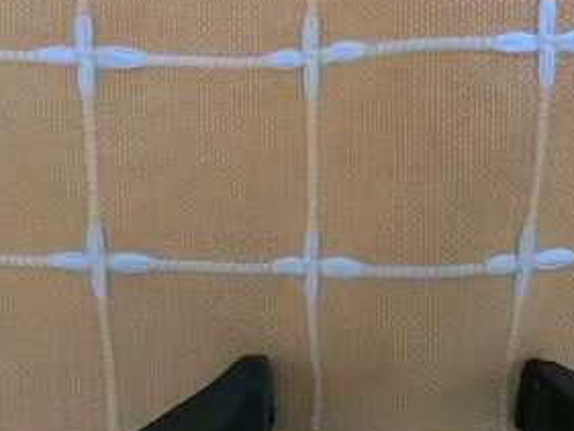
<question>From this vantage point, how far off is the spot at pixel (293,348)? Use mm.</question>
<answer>~105 millimeters</answer>
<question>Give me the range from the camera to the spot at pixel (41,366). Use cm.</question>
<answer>~10.8 centimeters</answer>
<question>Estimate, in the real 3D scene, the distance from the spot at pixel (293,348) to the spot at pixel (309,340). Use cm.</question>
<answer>~0.3 centimeters</answer>
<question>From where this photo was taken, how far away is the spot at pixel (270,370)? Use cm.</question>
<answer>~10.3 centimeters</answer>
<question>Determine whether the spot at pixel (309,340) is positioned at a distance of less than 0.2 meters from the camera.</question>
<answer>yep</answer>
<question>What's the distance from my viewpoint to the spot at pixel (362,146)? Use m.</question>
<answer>~0.102 meters</answer>
